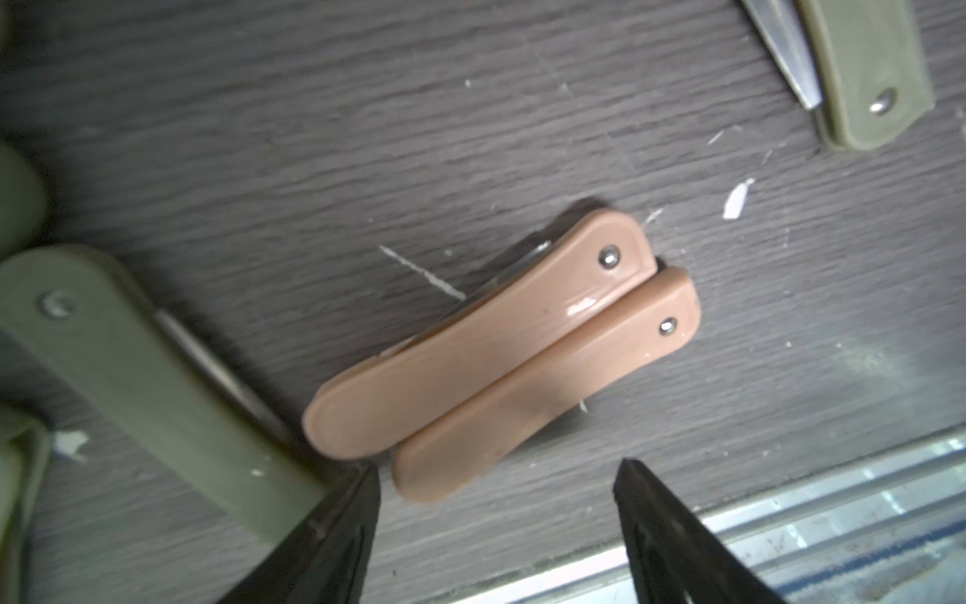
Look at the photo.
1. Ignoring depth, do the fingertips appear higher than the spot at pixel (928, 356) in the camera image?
no
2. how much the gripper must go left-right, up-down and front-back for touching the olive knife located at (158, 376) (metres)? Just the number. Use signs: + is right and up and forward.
[-0.078, 0.036, 0.000]
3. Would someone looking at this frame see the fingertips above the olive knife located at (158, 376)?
no
